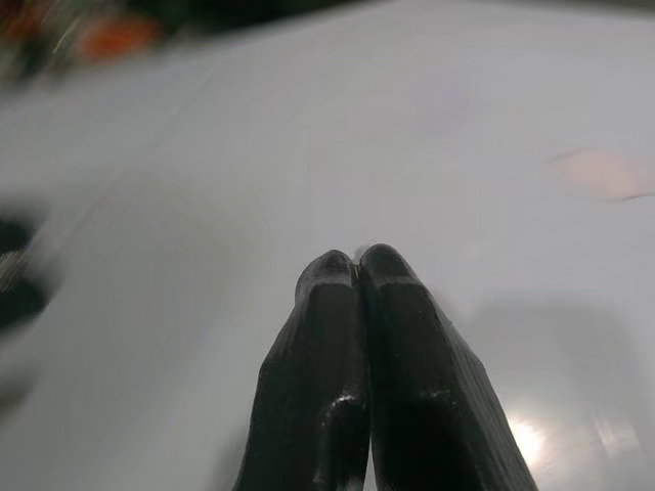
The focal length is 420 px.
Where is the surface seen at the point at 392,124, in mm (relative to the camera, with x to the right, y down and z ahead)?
(42, -78, 270)

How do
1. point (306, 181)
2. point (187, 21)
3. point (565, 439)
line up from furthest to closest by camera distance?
point (187, 21), point (306, 181), point (565, 439)

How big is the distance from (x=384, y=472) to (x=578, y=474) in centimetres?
8.0

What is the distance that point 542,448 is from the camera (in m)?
0.117

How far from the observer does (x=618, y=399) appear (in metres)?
0.127

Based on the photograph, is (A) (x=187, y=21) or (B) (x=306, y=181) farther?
(A) (x=187, y=21)

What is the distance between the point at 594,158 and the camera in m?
0.233

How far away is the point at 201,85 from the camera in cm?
33.2

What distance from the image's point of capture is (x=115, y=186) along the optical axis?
0.221 metres

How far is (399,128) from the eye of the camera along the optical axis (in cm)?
26.4

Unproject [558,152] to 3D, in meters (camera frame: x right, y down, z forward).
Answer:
(0.133, -0.053, 0.239)

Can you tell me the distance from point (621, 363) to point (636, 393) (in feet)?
0.034

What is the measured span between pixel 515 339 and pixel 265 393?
0.363 feet

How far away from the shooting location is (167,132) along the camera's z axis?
0.267m

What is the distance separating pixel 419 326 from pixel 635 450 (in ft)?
0.321

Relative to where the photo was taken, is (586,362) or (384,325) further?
(586,362)

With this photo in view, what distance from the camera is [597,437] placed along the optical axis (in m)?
0.119

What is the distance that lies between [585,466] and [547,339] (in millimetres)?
41

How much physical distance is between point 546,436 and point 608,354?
0.041 metres

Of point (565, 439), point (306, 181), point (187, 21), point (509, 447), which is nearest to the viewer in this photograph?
point (509, 447)

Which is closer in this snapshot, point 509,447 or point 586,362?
point 509,447

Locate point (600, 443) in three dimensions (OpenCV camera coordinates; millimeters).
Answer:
(77, 56, 118)

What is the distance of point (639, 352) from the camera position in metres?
0.139
